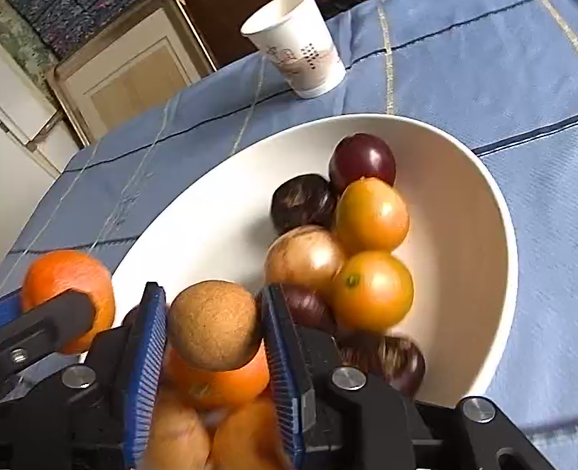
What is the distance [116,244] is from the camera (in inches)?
16.10

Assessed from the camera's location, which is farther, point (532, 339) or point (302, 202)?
point (302, 202)

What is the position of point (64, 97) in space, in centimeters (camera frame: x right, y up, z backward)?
(-82.4, 50.3, -141.2)

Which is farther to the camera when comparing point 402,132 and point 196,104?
point 196,104

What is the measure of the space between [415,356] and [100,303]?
0.413ft

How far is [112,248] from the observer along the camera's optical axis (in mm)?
410

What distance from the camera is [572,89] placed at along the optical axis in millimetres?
230

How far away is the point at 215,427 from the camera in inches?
7.20

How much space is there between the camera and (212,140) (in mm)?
446

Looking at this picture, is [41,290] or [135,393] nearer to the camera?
[135,393]

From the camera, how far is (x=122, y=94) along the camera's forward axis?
1.350 meters

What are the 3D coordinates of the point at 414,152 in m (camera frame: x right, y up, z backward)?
(0.073, 0.045, -0.240)

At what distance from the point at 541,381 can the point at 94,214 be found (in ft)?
1.572

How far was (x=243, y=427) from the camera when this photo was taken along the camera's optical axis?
169 mm

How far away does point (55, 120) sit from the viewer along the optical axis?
1468 mm

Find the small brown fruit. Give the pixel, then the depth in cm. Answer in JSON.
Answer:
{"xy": [216, 324], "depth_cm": 11.3}

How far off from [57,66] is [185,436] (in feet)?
5.425

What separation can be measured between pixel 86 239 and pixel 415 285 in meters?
0.372
